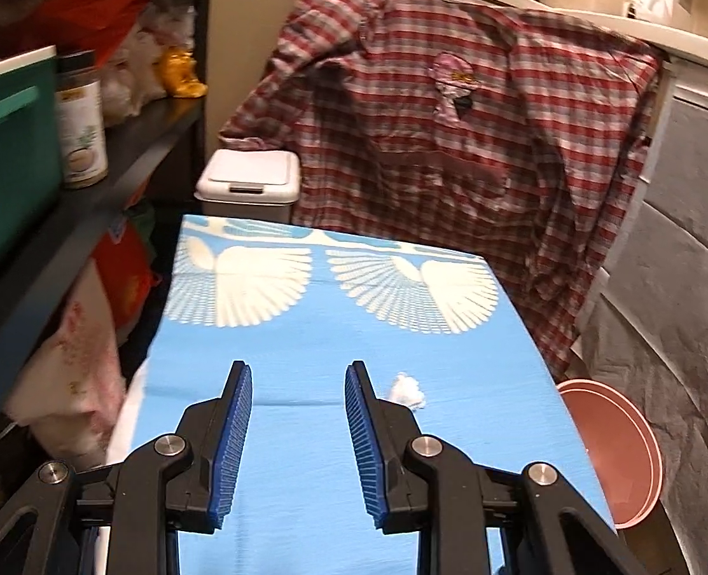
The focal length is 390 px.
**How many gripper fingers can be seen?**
Two gripper fingers can be seen.

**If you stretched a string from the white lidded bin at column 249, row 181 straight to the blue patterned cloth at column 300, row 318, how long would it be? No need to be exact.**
My estimate is 0.35 metres.

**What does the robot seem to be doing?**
Probably picking up crumpled litter from the table.

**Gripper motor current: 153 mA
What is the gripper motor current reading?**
153 mA

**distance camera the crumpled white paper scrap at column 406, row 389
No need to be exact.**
0.37 metres or so.

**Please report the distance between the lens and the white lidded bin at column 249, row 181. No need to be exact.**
0.69 metres.

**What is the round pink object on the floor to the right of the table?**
It looks like an open plastic bin or bucket.

